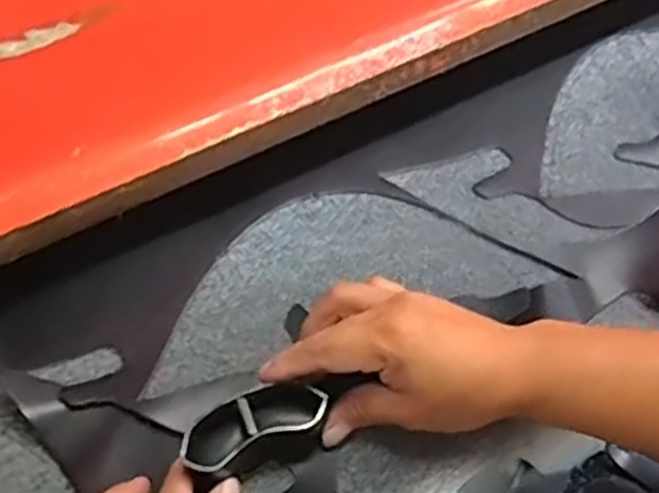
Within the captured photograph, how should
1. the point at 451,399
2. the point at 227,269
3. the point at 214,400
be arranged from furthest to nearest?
the point at 227,269
the point at 214,400
the point at 451,399

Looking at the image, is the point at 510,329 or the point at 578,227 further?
the point at 578,227

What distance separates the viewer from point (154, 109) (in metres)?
0.482

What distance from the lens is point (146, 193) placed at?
495 millimetres

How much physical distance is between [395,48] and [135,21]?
170mm

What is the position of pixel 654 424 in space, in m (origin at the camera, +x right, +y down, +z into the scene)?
(0.159, 0.087, 0.382)

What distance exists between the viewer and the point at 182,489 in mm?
417

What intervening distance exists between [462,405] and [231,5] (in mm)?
249

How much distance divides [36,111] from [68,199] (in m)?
0.053

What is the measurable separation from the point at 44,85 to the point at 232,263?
15.2cm

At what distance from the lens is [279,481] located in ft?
1.457

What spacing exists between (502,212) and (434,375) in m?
0.170

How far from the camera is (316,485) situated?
44.2cm

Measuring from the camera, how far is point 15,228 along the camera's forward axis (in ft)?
1.549

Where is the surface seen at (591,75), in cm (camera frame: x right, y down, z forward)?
(19.7, -12.9, 61.0)

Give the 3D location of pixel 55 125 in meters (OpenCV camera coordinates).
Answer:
(-0.145, -0.063, 0.459)

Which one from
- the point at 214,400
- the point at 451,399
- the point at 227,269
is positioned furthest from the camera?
the point at 227,269

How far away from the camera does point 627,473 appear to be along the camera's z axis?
0.467 m

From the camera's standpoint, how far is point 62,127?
46.2 cm

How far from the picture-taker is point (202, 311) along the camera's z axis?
0.508 metres

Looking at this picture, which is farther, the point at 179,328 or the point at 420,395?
the point at 179,328

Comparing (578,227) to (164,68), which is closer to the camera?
(164,68)

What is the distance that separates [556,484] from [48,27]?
1.182 ft
